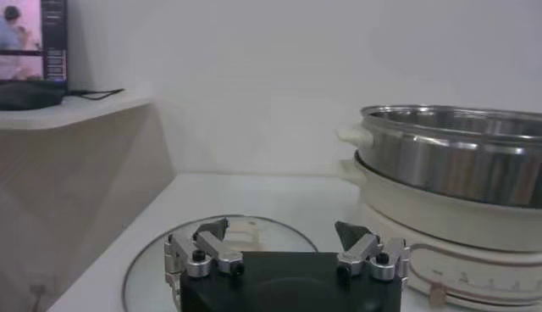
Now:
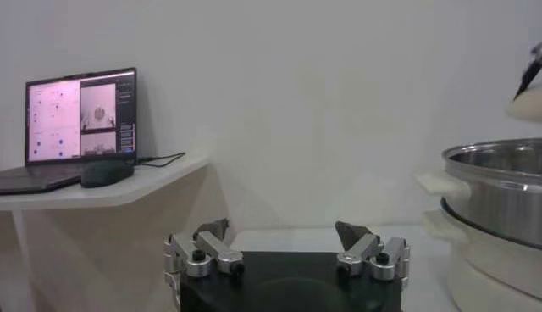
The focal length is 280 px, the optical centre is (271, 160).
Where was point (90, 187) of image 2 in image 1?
[6, 110]
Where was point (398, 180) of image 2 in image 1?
[331, 136]
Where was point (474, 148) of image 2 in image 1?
[389, 109]
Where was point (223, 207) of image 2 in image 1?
[165, 149]
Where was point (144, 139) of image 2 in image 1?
[77, 70]
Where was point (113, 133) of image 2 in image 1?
[39, 58]
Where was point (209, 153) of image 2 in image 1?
[151, 92]
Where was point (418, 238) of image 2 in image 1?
[340, 188]
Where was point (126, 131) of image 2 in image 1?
[55, 58]
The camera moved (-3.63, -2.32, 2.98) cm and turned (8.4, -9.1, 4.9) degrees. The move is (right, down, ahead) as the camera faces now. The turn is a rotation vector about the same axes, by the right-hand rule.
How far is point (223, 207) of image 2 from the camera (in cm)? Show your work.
In image 1: (165, 149)
Lens distortion: small
Corrected for the turn = (165, 149) rotated by (-8.4, 9.1, -4.9) degrees = (214, 197)
Disparity in y = 197 − 207 = -10 px
Pixels from centre = 197 − 160 = 37 px
Depth = (focal length × move down − pixels from centre × move ahead) ÷ disparity = (280 × (-2.32) − 37 × 2.98) ÷ (-10) = (-649.6 − 110.26) ÷ (-10) = -759.86 ÷ (-10) = 76.0 cm
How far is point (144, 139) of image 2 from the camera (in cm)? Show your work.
In image 1: (77, 70)
Lens distortion: small
Corrected for the turn = (77, 70) rotated by (-8.4, 9.1, -4.9) degrees = (137, 132)
Disparity in x = 137 − 144 = -7 px, too small to triangulate
Depth by eye ≈ 77.7 cm
